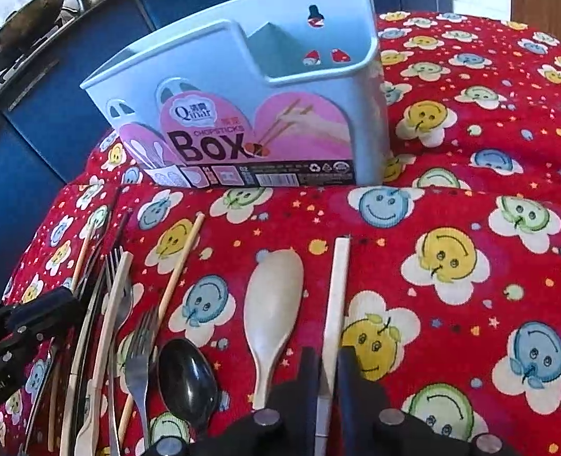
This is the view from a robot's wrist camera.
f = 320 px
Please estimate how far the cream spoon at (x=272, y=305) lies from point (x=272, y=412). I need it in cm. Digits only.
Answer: 6.7
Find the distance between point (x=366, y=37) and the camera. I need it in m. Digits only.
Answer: 0.153
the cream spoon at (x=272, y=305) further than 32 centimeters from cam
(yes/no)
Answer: No.
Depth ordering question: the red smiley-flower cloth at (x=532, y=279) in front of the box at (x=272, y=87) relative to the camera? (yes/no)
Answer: Yes.
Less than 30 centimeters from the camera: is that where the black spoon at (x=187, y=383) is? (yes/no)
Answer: Yes.
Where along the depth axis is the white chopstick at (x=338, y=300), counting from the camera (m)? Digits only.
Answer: 0.132
